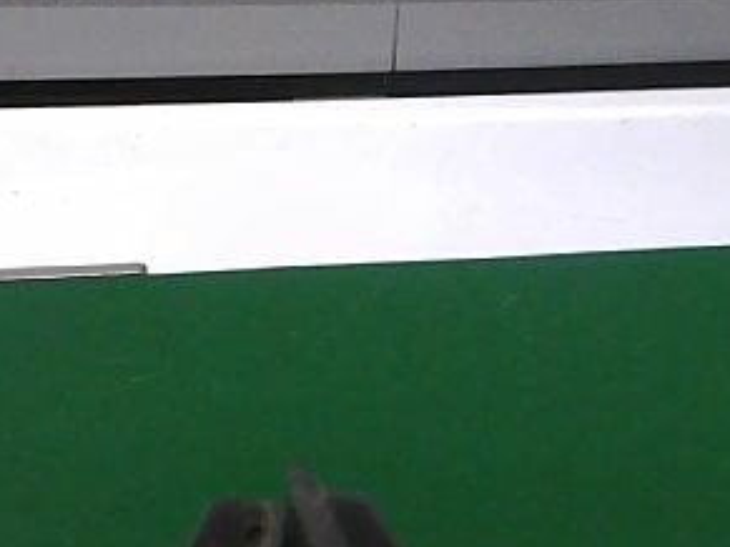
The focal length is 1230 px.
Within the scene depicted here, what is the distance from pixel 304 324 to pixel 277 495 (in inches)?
2.64

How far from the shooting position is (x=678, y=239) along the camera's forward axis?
51.8cm

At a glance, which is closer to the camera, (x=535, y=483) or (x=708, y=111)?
(x=535, y=483)

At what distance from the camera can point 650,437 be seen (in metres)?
0.351

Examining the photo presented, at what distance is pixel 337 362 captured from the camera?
1.205ft

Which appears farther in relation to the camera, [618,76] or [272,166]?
[618,76]

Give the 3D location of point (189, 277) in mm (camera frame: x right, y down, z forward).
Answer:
(-56, 1, 391)

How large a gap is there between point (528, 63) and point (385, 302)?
23.9 cm

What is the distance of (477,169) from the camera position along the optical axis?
0.548 meters

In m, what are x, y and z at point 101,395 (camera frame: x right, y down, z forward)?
(-0.077, 0.036, 0.355)

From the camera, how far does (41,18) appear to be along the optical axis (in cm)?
54.1

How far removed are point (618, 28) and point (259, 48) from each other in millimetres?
165

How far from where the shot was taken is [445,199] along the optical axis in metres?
0.531

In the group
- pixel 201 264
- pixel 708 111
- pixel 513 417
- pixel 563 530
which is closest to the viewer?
pixel 563 530

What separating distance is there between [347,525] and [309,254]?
403 mm

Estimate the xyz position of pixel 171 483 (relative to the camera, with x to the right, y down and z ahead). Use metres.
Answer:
(-0.053, 0.057, 0.333)

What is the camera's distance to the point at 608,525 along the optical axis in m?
0.328

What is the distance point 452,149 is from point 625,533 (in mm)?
264

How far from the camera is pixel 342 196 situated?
53.0cm

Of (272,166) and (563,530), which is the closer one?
(563,530)

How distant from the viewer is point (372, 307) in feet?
1.262

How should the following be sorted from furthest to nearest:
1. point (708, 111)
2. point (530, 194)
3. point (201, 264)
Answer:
1. point (708, 111)
2. point (530, 194)
3. point (201, 264)

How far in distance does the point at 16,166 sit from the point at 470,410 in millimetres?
271
